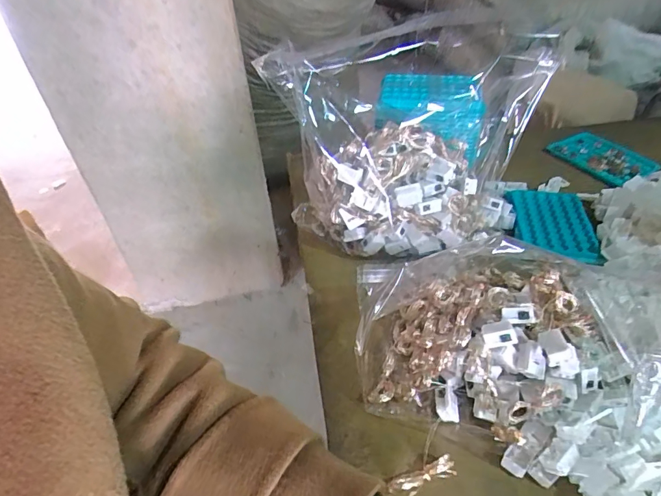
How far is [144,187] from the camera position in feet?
3.473

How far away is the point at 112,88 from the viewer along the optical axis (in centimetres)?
86.9

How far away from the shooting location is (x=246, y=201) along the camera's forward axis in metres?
1.106

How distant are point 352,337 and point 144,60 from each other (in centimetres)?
73.5

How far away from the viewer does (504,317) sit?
1.190 feet

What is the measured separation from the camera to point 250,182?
42.03 inches

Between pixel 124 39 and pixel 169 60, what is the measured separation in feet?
0.274

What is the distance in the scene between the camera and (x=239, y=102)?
0.936 meters

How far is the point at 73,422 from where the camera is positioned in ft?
0.499

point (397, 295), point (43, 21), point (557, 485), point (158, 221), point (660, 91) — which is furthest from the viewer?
point (660, 91)

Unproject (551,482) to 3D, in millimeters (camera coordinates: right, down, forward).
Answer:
(162, 172, 316)

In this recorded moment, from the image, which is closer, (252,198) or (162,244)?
(252,198)

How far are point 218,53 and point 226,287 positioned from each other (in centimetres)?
70.8

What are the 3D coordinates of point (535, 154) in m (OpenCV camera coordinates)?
(0.323, -0.147, 0.679)

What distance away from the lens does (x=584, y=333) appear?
378 millimetres

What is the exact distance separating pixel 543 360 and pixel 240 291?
1100 mm

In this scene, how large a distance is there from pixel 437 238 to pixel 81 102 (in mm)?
811

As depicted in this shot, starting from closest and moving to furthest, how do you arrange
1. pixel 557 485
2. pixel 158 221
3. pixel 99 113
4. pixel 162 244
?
1. pixel 557 485
2. pixel 99 113
3. pixel 158 221
4. pixel 162 244

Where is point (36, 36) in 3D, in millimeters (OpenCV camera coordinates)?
(-544, -391, 796)

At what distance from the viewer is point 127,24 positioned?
0.797 meters

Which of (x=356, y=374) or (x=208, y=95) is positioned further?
(x=208, y=95)

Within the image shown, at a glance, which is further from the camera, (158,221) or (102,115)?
(158,221)

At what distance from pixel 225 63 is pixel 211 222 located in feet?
1.410
